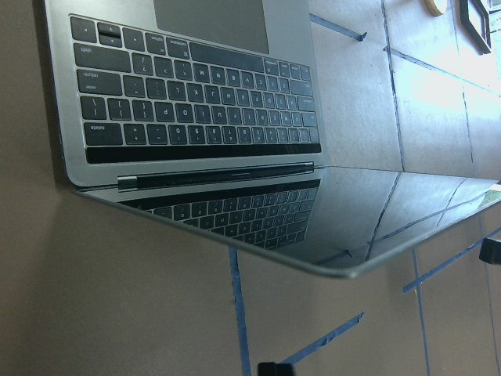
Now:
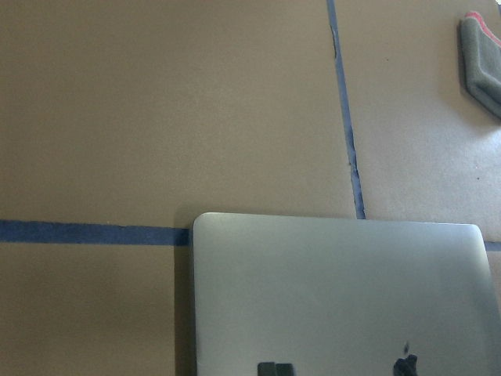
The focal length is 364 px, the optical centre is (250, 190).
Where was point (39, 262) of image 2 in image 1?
out of view
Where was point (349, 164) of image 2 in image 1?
out of view
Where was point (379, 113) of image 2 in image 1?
out of view
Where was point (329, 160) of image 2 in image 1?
out of view
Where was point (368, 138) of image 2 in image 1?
out of view
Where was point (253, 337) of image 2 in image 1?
out of view
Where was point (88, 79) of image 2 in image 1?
out of view
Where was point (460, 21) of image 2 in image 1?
out of view
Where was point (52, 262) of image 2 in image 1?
out of view
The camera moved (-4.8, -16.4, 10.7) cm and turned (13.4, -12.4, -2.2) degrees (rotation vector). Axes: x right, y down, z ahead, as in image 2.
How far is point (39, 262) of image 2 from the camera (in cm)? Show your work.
Match in image 1: out of view, so can't triangulate
Depth by eye ~ 16.4 cm
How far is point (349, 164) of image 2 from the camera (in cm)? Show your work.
Match in image 1: out of view, so can't triangulate
Depth by eye ~ 29.4 cm
